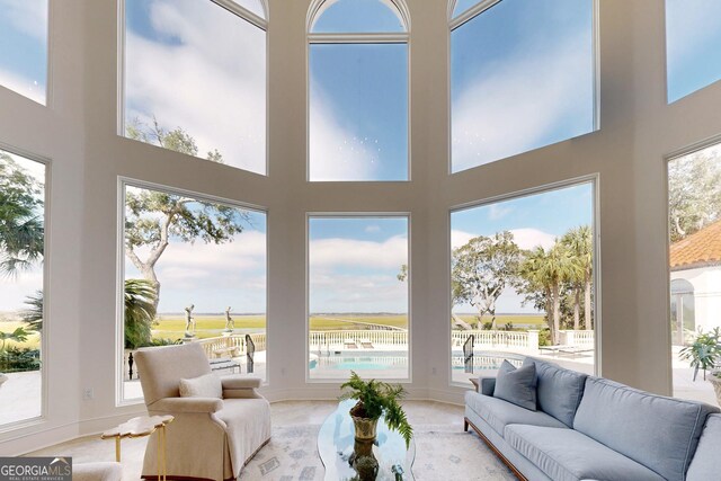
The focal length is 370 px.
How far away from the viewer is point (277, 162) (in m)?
5.32

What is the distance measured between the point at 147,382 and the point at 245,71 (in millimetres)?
4210

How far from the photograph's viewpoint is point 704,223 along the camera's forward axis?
10.7 feet

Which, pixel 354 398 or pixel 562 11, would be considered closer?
pixel 354 398

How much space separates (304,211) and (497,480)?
3826 millimetres

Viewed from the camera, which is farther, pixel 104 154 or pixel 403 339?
pixel 403 339

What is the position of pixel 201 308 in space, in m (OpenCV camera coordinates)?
(-2.01, 0.85, 4.69)

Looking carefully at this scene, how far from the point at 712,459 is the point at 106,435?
3.15 m

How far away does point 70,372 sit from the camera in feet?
12.2

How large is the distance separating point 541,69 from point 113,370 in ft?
19.7

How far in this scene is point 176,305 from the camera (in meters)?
4.51

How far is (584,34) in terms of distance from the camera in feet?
13.7

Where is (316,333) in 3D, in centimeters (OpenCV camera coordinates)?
(-63, 133, 529)

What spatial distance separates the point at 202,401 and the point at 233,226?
2700mm

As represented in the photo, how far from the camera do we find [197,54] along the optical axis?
4.86 metres

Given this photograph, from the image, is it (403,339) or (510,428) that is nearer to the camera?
(510,428)

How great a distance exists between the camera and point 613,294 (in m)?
3.79

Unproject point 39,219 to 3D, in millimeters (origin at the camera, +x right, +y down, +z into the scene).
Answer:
(-3134, -209, 3631)

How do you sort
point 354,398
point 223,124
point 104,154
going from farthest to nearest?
point 223,124 > point 104,154 > point 354,398

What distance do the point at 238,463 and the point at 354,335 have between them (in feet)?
8.86

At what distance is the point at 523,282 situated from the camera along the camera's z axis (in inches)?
182

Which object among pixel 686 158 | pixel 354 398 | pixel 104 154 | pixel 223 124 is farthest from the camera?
pixel 223 124

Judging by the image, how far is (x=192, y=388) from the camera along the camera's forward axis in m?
2.95
